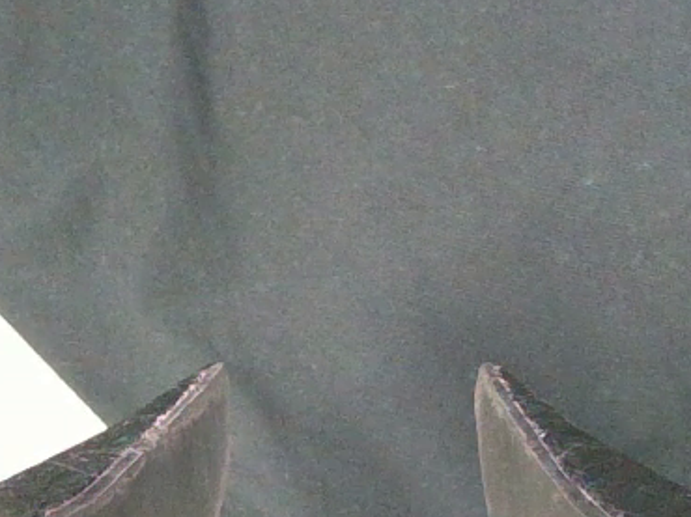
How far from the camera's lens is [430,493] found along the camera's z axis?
0.250 m

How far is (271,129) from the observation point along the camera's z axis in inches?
9.20

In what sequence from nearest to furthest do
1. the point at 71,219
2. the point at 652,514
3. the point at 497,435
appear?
1. the point at 652,514
2. the point at 497,435
3. the point at 71,219

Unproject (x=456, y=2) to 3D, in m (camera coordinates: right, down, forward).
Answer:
(0.034, -0.077, 0.222)

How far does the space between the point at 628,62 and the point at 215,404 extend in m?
0.163

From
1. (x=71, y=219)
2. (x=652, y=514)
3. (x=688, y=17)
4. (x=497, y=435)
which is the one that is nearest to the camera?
(x=652, y=514)

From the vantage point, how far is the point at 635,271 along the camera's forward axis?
23.1 cm

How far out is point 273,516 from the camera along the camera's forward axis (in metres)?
0.257

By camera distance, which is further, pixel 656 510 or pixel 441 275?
pixel 441 275

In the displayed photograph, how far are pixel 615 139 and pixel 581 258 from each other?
0.126 feet

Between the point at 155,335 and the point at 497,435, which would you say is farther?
the point at 155,335

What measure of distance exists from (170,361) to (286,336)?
41 mm

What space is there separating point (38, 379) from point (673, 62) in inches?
9.22

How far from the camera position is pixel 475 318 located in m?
0.238

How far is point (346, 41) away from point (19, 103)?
0.104m

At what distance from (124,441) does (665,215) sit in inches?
7.31

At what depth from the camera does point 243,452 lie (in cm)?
25.3

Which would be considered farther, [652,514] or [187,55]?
[187,55]

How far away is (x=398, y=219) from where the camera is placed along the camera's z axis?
0.771 feet

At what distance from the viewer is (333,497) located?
0.829ft

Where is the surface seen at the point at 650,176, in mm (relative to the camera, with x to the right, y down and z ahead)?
(95, -26, 226)

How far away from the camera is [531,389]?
9.47 inches

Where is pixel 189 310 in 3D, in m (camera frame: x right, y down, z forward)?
(-0.051, 0.017, 0.245)
